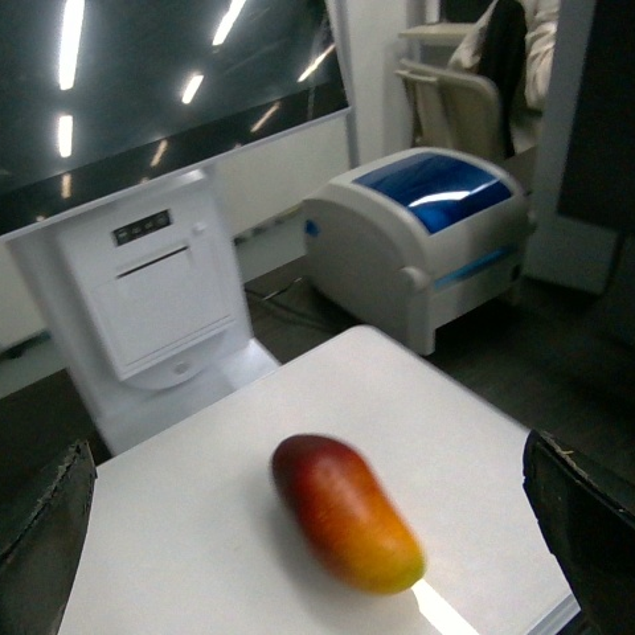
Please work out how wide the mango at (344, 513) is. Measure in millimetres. 56 mm
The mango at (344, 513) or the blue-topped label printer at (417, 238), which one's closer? The mango
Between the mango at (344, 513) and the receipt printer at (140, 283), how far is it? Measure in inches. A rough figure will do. 9 in
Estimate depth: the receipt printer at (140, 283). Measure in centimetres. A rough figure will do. 43 cm
